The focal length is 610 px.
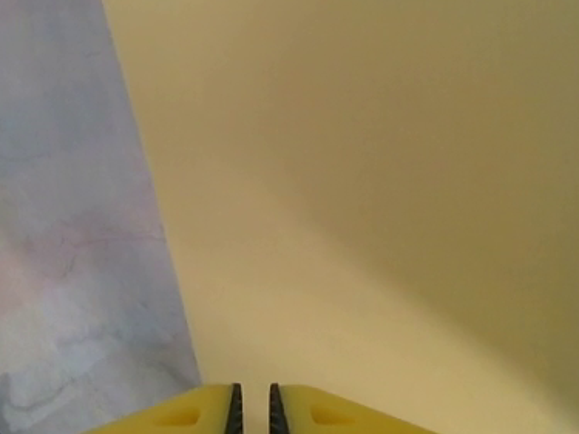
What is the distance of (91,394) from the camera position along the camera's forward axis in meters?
0.264

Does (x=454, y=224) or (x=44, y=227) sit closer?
(x=454, y=224)

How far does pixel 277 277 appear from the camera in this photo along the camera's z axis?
13.6cm

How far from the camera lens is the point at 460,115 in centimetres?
9.0

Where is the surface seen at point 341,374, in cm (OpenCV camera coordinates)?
(1.1, 3.4, 13.5)

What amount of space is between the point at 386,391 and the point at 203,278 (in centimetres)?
5.6

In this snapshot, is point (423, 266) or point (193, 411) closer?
point (193, 411)

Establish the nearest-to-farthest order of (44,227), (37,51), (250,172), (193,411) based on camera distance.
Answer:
(193,411) < (250,172) < (37,51) < (44,227)

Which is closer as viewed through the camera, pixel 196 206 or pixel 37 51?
pixel 196 206

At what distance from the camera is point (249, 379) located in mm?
164

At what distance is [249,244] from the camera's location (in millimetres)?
139

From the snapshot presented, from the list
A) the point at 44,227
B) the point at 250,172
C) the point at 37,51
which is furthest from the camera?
the point at 44,227

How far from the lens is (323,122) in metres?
0.108

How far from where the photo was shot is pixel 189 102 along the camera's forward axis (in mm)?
131

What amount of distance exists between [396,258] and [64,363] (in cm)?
21.5

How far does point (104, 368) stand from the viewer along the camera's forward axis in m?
0.241

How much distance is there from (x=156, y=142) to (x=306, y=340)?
5.9 centimetres

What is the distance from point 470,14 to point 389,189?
0.107ft

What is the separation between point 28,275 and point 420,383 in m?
0.199

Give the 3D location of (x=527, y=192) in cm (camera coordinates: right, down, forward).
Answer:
(3.4, -0.4, 8.9)

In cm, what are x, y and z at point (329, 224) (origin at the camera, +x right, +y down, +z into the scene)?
(0.8, 0.1, 11.8)

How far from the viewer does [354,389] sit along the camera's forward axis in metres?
0.135

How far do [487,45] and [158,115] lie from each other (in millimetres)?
82
